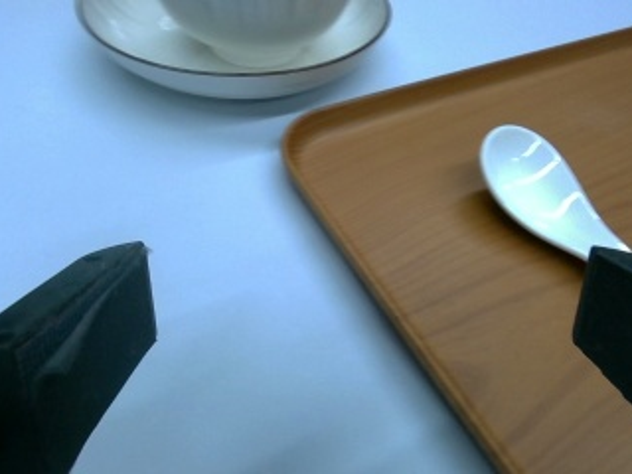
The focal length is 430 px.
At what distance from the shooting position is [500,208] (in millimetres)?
232

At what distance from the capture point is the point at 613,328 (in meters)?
0.083

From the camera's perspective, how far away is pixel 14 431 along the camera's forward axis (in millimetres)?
58

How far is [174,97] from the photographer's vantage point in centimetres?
28.0

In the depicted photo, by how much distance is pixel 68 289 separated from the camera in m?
0.069

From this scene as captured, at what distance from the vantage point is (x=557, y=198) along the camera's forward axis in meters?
0.222

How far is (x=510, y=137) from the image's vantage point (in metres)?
0.235

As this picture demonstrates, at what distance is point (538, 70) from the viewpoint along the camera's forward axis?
1.008 feet

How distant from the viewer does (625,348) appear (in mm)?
81
